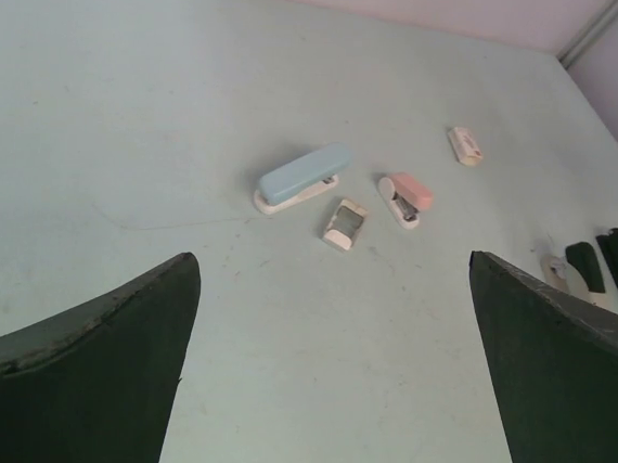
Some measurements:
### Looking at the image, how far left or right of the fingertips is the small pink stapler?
Right by 8.0 cm

